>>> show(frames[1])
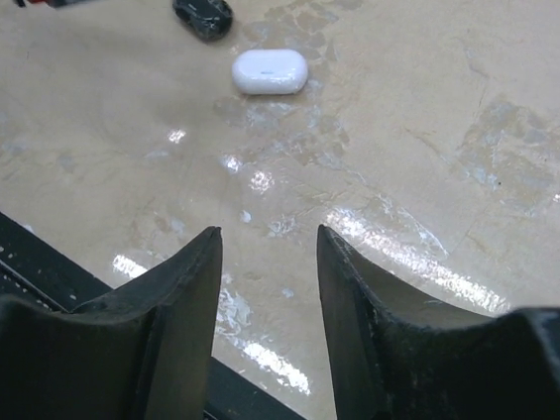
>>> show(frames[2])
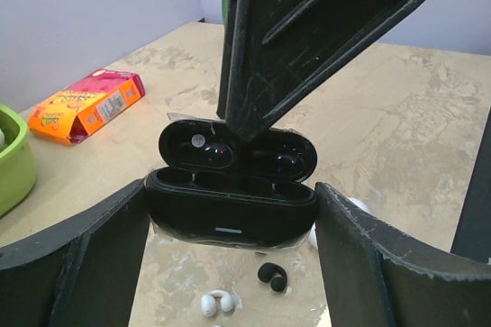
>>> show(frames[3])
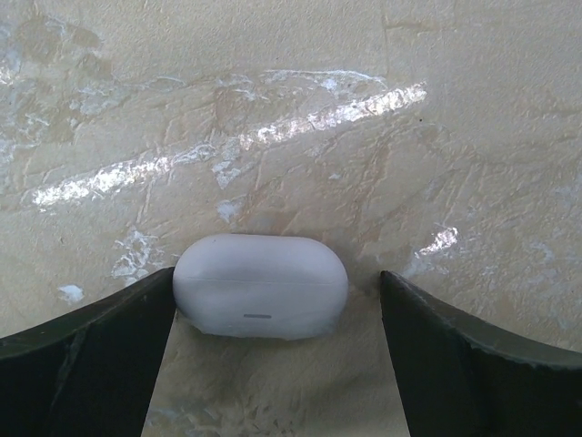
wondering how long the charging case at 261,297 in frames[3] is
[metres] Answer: Around 0.068 meters
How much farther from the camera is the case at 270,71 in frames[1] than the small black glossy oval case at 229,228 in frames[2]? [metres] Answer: 0.203 meters
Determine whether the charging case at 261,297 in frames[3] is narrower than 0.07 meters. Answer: Yes
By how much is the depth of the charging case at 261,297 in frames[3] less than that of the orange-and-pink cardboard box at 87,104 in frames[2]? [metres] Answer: 0.406 meters
